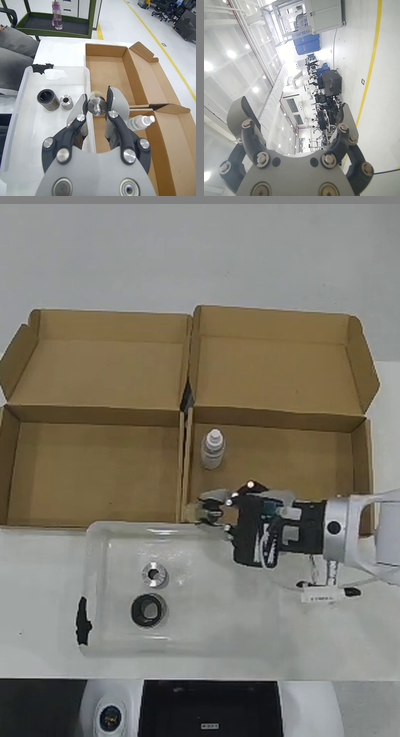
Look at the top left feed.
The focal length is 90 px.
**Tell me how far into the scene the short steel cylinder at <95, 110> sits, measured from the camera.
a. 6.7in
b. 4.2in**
b

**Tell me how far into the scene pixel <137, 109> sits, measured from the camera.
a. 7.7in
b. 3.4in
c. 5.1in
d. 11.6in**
d

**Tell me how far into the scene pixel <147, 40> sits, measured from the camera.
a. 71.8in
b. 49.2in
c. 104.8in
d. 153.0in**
a

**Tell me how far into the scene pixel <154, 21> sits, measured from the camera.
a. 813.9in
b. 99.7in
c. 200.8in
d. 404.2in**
b

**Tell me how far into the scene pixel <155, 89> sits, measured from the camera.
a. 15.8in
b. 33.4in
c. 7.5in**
a

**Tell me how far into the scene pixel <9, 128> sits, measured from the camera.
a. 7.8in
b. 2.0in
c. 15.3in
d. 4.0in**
a

